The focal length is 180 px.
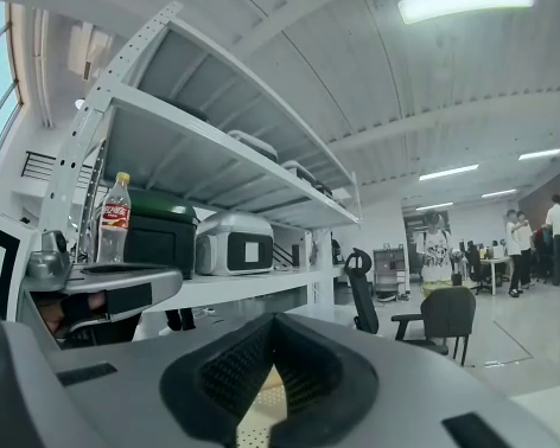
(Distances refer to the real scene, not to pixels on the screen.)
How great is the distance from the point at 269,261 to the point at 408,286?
483.8 cm

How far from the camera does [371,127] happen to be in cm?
223.9

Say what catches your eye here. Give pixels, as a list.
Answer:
- container [252, 441]

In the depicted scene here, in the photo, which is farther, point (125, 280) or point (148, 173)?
point (148, 173)

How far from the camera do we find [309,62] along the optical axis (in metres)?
1.370

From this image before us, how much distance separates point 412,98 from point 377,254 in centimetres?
380.3

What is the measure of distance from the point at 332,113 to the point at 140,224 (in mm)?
2406

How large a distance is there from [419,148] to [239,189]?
131.50 inches

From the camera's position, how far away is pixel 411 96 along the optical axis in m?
1.611

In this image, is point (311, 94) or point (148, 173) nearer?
point (148, 173)

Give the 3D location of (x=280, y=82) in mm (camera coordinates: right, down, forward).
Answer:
(10, -1494, 1610)

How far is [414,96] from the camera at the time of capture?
1596 millimetres

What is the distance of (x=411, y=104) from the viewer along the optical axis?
1.726m

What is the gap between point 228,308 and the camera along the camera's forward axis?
9.738 ft

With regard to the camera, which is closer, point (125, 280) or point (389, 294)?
point (125, 280)

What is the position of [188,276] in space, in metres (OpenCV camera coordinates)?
(-0.256, 0.147, 0.457)

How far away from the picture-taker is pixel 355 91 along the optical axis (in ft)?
5.527

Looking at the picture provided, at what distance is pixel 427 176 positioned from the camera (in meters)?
2.674
